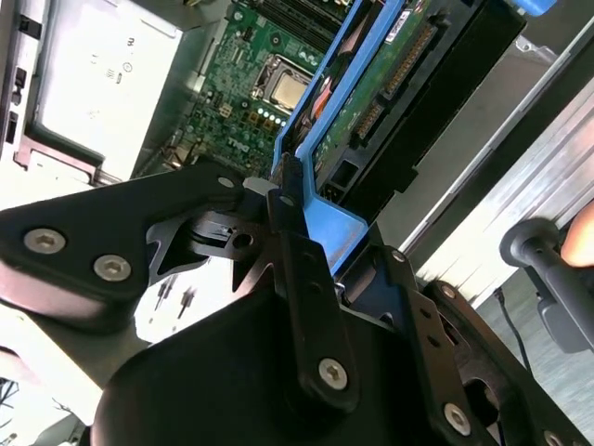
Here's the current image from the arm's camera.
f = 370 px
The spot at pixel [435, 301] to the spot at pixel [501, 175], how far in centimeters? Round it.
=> 21 centimetres
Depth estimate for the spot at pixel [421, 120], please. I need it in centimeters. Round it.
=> 13 centimetres
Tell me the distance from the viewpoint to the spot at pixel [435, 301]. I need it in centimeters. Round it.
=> 12 centimetres
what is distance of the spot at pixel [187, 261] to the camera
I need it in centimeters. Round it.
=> 10 centimetres
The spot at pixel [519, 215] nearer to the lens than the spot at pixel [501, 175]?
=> no
